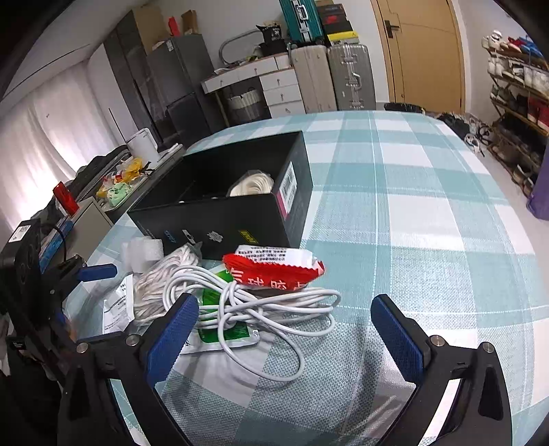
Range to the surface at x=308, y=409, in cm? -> 9.6cm
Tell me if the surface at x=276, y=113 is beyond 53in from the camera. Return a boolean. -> true
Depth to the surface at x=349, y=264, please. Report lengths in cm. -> 16.5cm
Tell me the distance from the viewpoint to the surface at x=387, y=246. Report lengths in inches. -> 6.6in
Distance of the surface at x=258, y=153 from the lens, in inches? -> 8.9in
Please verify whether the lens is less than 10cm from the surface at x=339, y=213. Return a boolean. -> false
